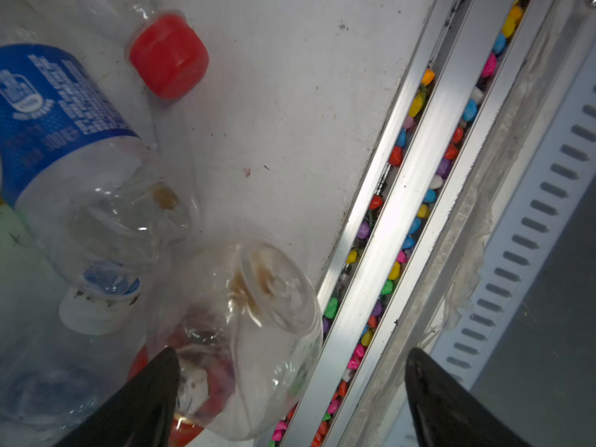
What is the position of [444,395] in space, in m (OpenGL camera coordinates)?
(0.042, -0.046, -0.074)

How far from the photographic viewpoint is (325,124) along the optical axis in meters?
0.142

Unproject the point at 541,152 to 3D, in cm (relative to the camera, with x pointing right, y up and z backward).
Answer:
(14.4, 4.0, -15.0)

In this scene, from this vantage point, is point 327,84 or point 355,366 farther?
point 355,366

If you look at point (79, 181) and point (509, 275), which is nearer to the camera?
point (79, 181)

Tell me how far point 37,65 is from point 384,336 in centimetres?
22.0

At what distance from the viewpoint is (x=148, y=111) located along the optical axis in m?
0.139

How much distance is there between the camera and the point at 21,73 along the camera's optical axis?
0.089 m

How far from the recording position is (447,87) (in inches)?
5.63

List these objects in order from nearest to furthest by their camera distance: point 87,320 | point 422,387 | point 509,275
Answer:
point 422,387 < point 87,320 < point 509,275

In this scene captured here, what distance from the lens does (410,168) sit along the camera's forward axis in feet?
0.501

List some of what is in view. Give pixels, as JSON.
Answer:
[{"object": "red label", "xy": [216, 384]}]

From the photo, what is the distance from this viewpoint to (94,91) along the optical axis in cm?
10.6

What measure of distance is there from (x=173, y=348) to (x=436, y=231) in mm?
156

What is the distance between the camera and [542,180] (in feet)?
0.503

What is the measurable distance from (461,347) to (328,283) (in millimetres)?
104

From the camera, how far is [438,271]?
165 millimetres

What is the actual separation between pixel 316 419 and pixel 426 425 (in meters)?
0.131
